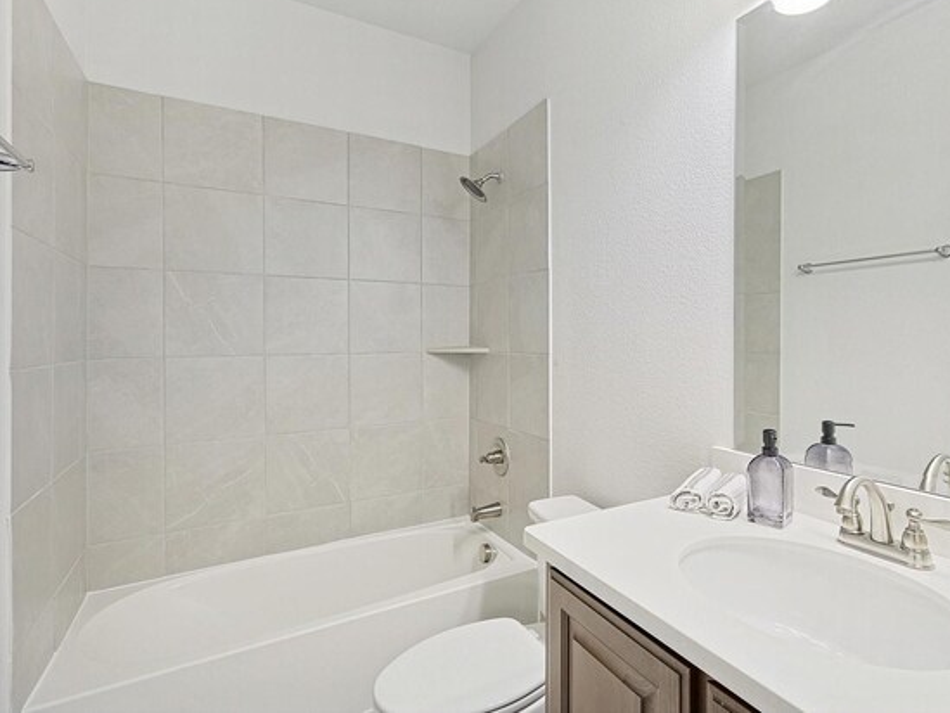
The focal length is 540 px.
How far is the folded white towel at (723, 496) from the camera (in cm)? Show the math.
Endpoints: (729, 473), (728, 519)
Real size ≈ 9.4 cm
Apparent size = √((729 - 728)² + (519 - 473)²) = 46 px
Distance from the camera = focal length · real size / apparent size = 540 · 9.4 / 46 = 110.3 cm
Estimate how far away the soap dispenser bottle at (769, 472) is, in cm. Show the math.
Endpoints: (769, 428), (769, 527)
Real size ≈ 18.9 cm
Apparent size = 527 - 428 = 99 px
Distance from the camera = focal length · real size / apparent size = 540 · 18.9 / 99 = 103.1 cm
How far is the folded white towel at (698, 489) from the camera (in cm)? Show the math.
Endpoints: (706, 467), (683, 511)
Real size ≈ 10.5 cm
Apparent size = √((706 - 683)² + (511 - 467)²) = 50 px
Distance from the camera = focal length · real size / apparent size = 540 · 10.5 / 50 = 113.4 cm
